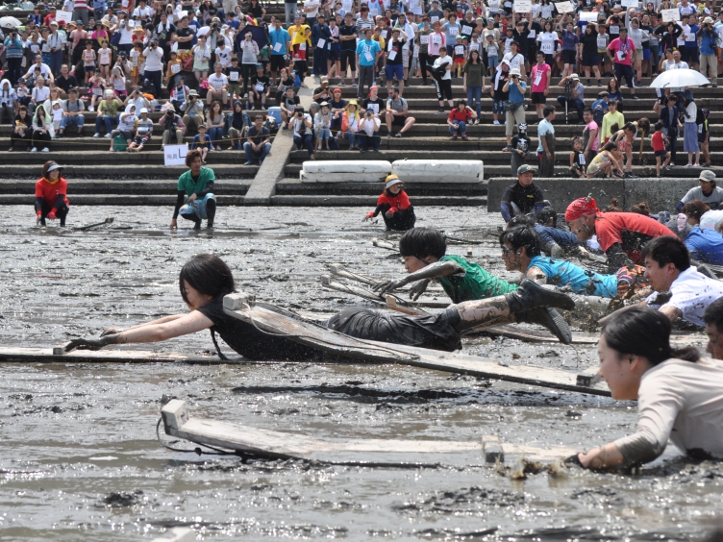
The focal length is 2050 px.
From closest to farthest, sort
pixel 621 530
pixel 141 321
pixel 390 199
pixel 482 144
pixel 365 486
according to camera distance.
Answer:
pixel 621 530 → pixel 365 486 → pixel 141 321 → pixel 390 199 → pixel 482 144

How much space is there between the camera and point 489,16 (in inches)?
1991

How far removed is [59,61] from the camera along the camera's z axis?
50.6m

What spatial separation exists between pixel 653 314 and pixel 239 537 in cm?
201

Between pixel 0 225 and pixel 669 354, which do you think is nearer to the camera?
pixel 669 354

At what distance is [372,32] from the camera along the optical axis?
4647 centimetres

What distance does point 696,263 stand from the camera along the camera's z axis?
18205 millimetres

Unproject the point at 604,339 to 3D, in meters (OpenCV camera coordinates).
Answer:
(1.01, 0.29, 8.52)

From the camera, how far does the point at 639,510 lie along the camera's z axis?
7.60 meters

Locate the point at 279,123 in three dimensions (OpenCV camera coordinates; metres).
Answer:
(-1.87, -3.36, 46.65)

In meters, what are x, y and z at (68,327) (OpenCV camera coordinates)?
(-2.38, 0.46, 16.66)

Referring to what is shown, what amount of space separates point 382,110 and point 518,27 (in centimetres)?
366

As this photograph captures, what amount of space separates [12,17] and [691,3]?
700 inches

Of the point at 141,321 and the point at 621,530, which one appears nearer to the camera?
the point at 621,530

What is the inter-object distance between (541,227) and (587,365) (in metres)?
8.27

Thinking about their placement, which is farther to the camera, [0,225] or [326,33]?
[326,33]

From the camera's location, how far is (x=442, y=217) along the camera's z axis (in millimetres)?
35633

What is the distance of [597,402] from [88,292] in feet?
30.8

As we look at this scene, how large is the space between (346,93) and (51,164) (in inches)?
648

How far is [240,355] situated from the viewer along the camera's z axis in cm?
1392

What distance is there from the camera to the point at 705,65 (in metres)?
47.0

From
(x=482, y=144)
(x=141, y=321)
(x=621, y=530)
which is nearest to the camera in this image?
(x=621, y=530)

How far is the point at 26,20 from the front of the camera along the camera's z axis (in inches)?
2274
